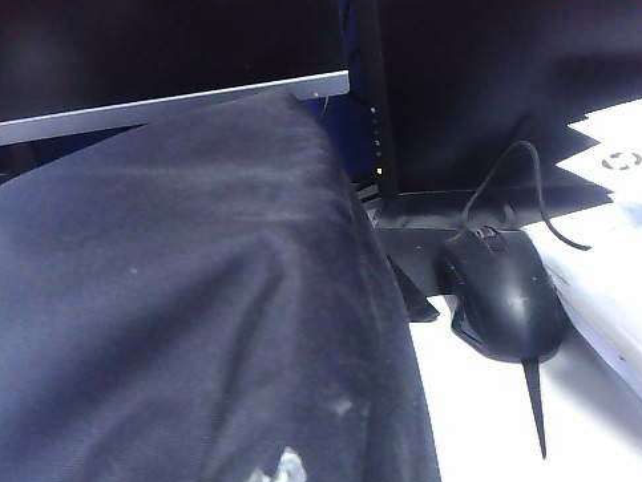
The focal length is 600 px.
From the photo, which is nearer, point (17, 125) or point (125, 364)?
point (125, 364)

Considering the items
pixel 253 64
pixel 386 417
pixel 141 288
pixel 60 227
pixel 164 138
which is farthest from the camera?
pixel 253 64

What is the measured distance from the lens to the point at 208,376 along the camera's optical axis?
15.5cm

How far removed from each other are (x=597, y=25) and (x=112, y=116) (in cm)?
35.2

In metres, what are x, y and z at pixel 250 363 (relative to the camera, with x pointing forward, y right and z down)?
(0.142, -0.017, 0.029)

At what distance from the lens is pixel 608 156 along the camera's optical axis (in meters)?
0.331

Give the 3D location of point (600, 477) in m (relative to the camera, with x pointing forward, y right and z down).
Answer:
(0.293, 0.135, 0.114)

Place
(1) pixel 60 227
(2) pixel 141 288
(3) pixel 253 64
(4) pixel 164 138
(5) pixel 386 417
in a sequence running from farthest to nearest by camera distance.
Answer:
(3) pixel 253 64, (4) pixel 164 138, (1) pixel 60 227, (2) pixel 141 288, (5) pixel 386 417

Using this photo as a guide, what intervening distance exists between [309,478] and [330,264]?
6.2cm

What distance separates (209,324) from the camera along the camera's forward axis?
161 mm

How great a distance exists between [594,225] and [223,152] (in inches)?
11.94

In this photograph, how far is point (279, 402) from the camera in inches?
5.15

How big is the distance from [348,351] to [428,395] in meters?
0.222

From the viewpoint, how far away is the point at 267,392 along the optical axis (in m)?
0.133

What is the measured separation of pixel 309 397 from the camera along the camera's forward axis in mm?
133

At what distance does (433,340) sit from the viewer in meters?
0.390

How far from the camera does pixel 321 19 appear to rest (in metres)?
0.427

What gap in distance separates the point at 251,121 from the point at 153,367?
0.160 metres

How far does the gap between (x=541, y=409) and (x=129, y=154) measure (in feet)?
0.821

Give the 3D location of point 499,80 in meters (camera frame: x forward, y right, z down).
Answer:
(0.458, 0.135, -0.122)

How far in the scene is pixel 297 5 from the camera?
0.421 metres

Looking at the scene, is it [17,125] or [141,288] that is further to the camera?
[17,125]
